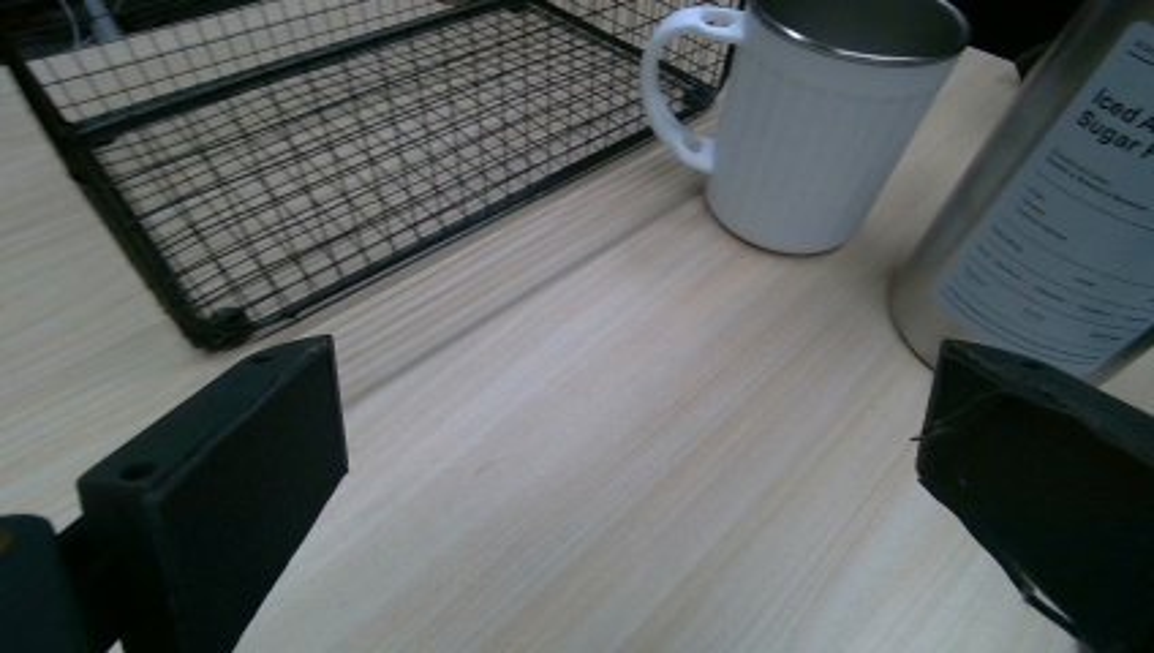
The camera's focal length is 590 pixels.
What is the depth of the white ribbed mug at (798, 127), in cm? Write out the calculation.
Actual size ~ 11.6 cm
Edges: (651, 127), (918, 127)
Size in the image = 918 - 651 = 267 px
Distance = focal length * actual size / size in the image = 590 * 11.6 / 267 = 25.6 cm
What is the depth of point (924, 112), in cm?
24.1
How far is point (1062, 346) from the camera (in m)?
0.209
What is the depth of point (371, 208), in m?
0.298
